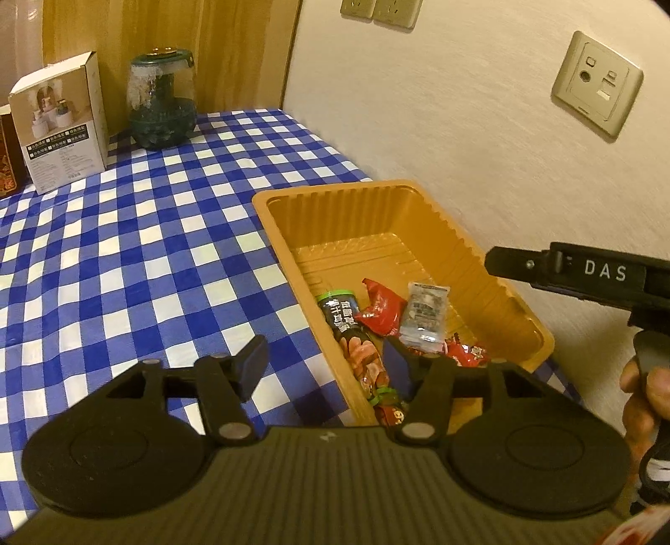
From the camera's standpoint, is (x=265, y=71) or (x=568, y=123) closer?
(x=568, y=123)

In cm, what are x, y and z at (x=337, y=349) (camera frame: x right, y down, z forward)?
(0.8, 5.6, 20.3)

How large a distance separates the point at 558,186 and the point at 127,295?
0.460 metres

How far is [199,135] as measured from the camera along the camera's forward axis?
0.504 m

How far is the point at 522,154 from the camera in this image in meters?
0.282

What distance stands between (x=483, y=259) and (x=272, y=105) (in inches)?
22.39

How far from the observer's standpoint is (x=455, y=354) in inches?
10.52

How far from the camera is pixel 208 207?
0.375 meters

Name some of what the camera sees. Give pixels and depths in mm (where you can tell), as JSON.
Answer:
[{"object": "wall", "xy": [460, 125], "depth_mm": 337}, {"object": "white carton", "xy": [58, 125]}, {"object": "orange plastic tray", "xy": [377, 201], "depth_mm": 367}, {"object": "glass jar", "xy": [161, 105]}]

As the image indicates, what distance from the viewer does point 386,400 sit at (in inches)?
8.92

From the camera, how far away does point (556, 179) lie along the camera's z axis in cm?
25.7

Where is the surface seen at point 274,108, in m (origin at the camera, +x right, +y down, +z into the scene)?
(-0.117, -0.354, 0.643)

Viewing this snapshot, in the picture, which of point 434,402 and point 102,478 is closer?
point 102,478

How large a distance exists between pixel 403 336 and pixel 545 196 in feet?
0.720

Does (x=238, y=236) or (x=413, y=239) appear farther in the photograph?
(x=413, y=239)

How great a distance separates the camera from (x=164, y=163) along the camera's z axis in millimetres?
427

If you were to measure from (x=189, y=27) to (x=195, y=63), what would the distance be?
0.079m

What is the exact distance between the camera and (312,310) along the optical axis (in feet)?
0.727
